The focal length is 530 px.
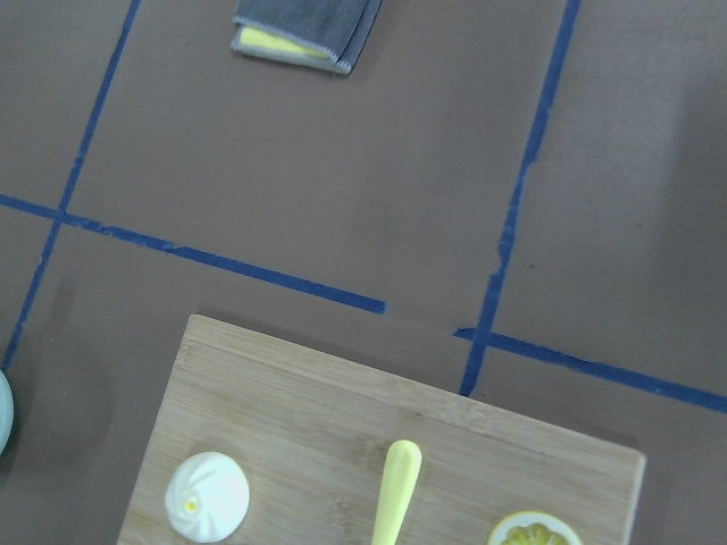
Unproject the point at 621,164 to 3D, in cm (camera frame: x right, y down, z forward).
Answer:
(17.8, -7.4, 36.4)

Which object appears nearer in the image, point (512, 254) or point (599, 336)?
point (599, 336)

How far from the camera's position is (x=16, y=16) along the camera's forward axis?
557 mm

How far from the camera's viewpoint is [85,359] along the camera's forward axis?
453 millimetres

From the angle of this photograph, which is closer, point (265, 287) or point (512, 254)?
point (512, 254)

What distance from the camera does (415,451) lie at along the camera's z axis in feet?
1.130

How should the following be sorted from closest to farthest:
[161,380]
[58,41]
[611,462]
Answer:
[611,462] < [161,380] < [58,41]

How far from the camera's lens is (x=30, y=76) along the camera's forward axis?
0.534 m

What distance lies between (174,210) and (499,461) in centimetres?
32.9

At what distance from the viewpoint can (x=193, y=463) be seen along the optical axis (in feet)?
1.197

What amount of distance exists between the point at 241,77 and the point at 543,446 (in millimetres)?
381

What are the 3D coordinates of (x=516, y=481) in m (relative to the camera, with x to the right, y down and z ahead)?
(0.095, 0.133, 0.330)

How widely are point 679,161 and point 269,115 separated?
0.314 meters

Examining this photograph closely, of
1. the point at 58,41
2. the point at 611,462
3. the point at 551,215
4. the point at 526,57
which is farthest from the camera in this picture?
the point at 58,41

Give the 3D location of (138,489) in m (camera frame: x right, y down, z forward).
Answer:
(-0.172, 0.167, 0.398)

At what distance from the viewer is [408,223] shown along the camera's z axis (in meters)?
0.397

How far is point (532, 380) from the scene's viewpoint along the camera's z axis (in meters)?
0.353

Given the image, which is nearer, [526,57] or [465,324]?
[465,324]

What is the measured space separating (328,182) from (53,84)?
0.320m

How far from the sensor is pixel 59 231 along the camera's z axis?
486 mm

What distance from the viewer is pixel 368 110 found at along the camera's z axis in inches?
16.67

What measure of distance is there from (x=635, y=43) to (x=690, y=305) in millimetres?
191

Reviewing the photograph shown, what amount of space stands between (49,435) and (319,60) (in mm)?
392
